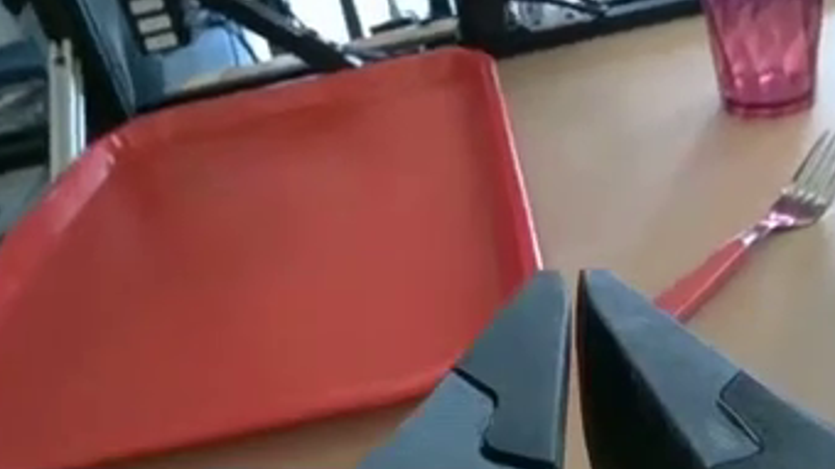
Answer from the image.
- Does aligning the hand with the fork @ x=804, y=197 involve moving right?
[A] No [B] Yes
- B
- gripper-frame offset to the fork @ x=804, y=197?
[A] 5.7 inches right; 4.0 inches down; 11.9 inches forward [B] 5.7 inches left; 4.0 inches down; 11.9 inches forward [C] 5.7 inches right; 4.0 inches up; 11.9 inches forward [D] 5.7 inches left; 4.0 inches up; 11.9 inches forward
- A
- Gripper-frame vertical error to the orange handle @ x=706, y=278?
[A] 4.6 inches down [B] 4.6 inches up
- A
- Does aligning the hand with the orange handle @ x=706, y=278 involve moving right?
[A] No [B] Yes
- B
